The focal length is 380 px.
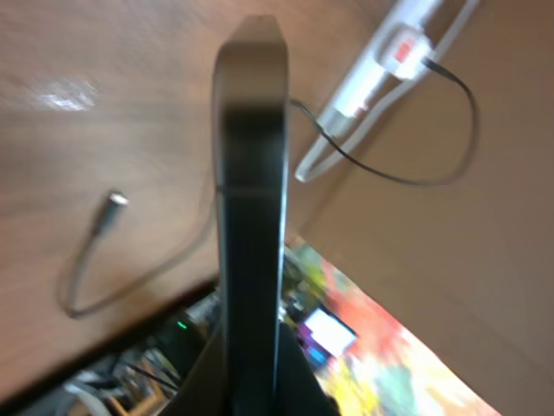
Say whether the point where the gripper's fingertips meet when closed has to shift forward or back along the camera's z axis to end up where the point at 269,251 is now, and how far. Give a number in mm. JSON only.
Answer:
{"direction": "back", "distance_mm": 41}

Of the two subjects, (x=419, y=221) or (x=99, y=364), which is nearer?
(x=99, y=364)

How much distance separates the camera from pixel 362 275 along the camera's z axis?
37.20 inches

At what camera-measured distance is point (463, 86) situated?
0.752 metres

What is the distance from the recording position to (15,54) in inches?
5.80

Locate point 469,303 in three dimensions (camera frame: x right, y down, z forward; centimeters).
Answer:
(41.8, 20.8, 83.7)

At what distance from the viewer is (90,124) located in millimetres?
203

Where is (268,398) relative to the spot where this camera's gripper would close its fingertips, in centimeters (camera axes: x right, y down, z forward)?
(0.5, 0.0, -2.9)

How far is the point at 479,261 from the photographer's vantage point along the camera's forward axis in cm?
80.5

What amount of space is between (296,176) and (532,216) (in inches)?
19.36

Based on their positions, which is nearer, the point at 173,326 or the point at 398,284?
the point at 173,326

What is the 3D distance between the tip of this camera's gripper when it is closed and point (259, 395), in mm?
30

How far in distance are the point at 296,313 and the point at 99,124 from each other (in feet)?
7.398

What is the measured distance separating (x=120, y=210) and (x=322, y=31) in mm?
232

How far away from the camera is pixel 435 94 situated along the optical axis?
30.57 inches

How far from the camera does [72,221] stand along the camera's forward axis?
248 mm

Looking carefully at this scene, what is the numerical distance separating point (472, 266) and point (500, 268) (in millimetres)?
50

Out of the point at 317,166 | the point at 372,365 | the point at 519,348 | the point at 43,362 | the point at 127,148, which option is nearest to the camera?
the point at 127,148

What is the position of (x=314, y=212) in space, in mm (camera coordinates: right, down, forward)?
(90, 10, 930)

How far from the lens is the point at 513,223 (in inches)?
29.91

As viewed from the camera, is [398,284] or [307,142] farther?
[398,284]

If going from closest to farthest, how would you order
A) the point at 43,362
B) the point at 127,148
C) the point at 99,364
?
the point at 127,148
the point at 43,362
the point at 99,364

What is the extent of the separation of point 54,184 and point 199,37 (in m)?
0.123

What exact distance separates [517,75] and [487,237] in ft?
1.027

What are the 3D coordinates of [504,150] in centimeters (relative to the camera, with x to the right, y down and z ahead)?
(43.6, -10.9, 73.9)

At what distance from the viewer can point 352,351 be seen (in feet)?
8.338

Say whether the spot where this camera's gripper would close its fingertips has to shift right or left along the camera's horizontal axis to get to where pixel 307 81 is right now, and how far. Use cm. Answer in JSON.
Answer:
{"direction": "right", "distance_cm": 3.7}
